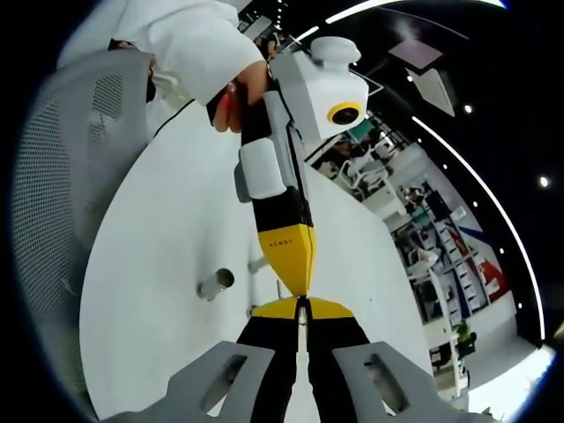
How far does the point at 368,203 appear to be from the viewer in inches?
134.53

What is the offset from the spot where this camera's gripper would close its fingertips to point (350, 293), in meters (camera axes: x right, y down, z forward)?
(0.130, 0.123, 0.278)

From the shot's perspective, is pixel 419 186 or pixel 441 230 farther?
pixel 419 186

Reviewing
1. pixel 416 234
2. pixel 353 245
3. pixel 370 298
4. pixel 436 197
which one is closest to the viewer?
pixel 370 298

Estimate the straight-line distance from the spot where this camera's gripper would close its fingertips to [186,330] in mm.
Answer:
138

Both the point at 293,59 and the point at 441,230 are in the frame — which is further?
the point at 441,230

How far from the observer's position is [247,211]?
12.79 inches

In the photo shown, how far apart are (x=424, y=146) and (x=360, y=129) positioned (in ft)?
15.408

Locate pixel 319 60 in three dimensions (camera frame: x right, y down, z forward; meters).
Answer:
(0.019, -0.113, 0.100)

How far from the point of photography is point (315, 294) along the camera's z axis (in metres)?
0.321

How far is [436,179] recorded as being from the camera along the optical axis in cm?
433.8

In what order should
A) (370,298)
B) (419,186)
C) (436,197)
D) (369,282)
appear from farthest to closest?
1. (419,186)
2. (436,197)
3. (369,282)
4. (370,298)

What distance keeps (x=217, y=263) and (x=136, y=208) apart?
0.135 m

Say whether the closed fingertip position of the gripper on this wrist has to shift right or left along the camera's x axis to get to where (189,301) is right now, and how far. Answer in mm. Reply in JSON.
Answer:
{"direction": "left", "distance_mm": 123}

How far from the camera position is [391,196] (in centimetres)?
312.2

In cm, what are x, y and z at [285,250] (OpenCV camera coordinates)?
(-0.4, 2.0, 10.4)

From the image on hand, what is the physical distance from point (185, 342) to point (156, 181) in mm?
218

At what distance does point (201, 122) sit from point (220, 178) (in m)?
0.183

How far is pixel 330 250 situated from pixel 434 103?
3.923 meters

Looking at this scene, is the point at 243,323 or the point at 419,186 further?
the point at 419,186

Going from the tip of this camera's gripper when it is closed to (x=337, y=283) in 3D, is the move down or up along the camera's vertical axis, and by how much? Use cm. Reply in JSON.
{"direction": "down", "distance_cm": 9.0}

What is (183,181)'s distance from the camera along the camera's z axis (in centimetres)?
25.5

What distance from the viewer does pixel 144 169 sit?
0.209 m

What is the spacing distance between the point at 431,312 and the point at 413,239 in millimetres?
1901

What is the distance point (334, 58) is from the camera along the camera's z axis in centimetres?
9.8

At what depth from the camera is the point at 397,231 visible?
3628 millimetres

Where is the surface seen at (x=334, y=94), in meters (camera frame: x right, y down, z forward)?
(0.027, -0.081, 0.105)
